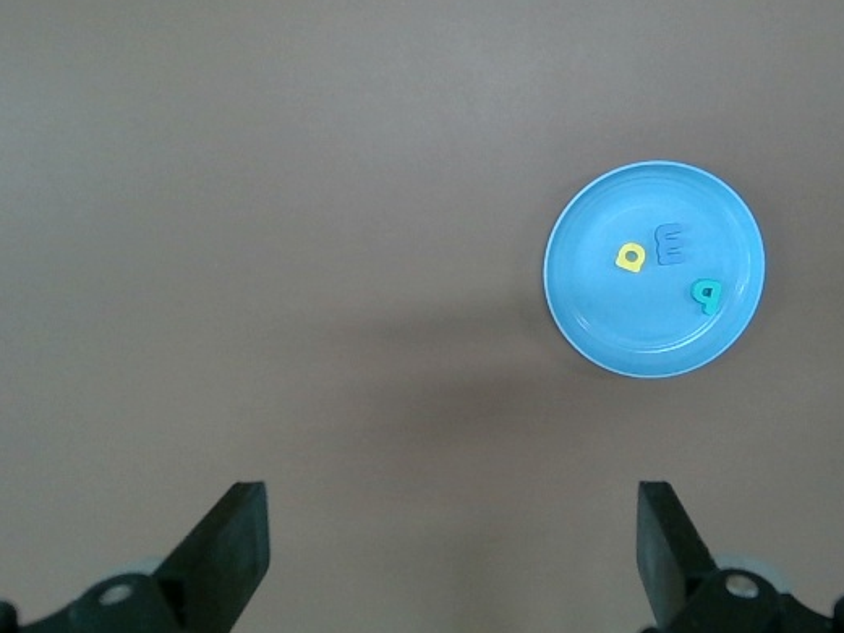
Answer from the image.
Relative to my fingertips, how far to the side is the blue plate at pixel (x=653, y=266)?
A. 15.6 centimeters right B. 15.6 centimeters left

A

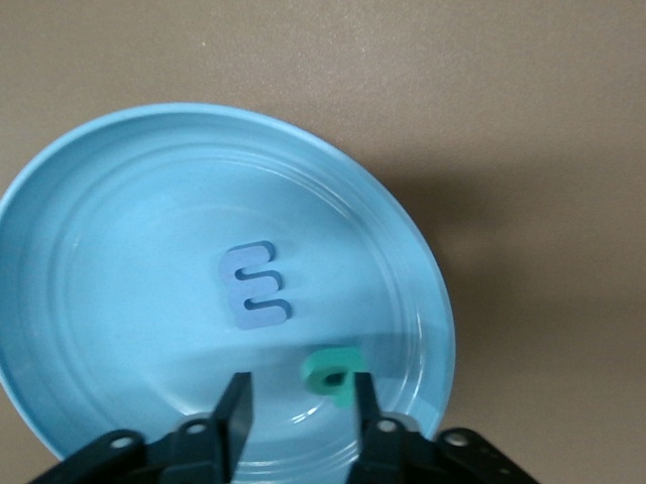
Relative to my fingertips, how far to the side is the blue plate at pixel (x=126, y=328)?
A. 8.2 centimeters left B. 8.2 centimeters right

A

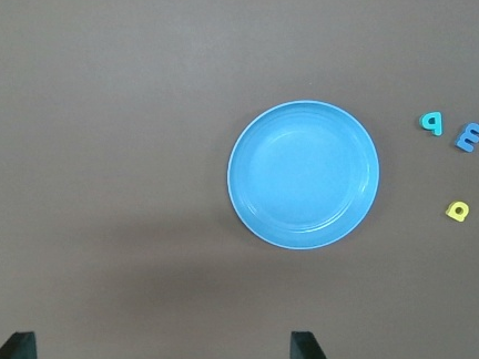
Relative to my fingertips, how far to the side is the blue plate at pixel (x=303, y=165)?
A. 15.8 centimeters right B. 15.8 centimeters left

A

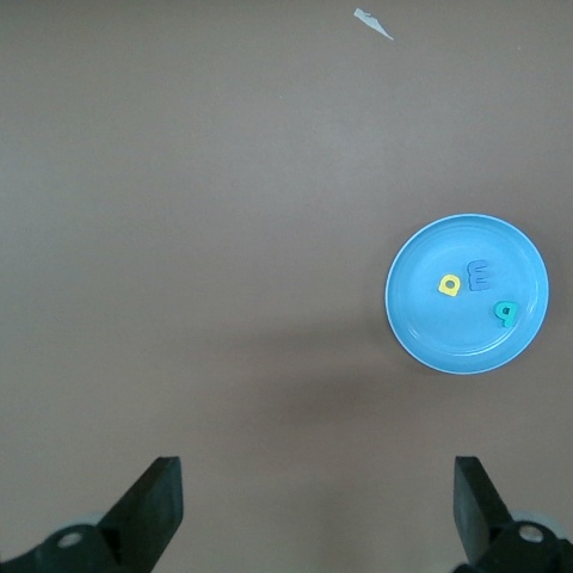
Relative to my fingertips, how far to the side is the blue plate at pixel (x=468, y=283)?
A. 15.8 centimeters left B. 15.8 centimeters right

B

